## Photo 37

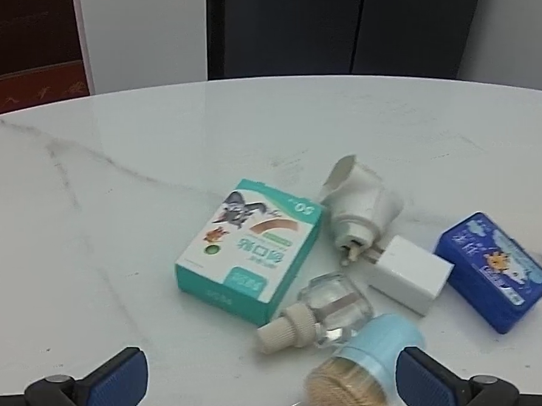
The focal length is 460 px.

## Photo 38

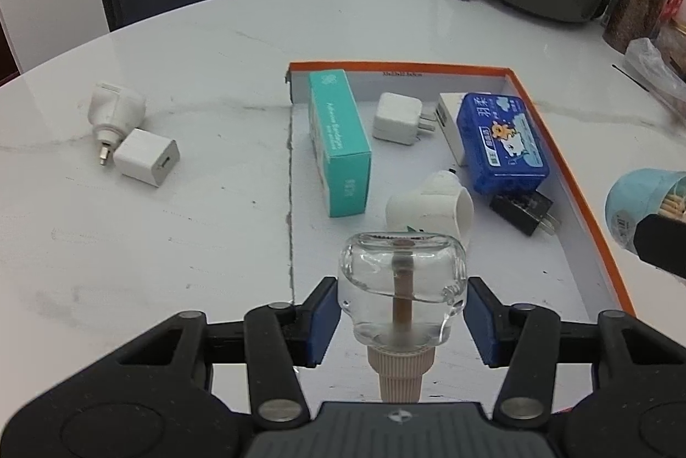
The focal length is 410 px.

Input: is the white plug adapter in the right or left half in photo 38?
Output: left
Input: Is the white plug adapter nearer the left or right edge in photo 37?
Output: right
